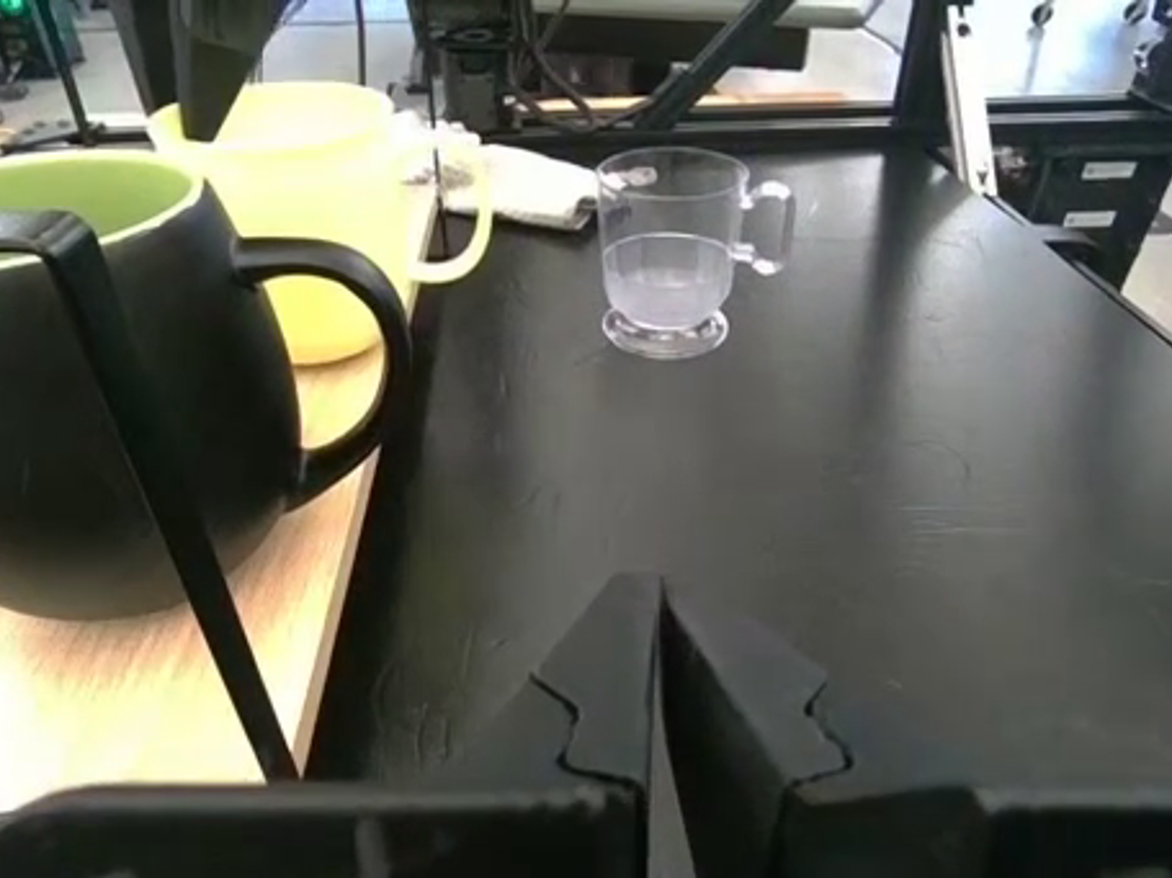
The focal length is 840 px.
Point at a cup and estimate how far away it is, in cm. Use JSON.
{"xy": [701, 243], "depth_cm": 41.4}
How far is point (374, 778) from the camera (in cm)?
25.5
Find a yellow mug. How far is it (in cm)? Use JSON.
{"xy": [305, 163], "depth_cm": 29.7}
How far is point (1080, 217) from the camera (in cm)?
76.7
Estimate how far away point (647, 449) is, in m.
0.38
